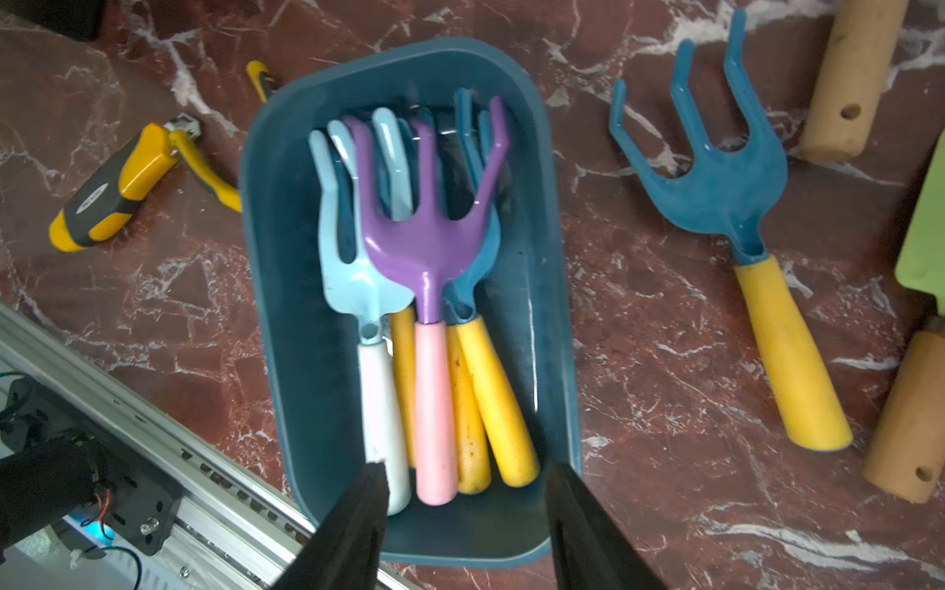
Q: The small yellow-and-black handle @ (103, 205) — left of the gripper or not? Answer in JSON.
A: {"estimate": true}
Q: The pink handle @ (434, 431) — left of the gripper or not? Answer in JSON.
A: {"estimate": true}
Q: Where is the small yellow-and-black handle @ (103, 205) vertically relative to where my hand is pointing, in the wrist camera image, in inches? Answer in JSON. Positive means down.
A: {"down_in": -1.1}
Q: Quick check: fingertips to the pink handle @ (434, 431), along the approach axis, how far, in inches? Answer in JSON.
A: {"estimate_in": 3.0}
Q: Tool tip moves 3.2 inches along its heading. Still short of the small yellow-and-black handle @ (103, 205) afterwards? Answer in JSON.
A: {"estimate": true}
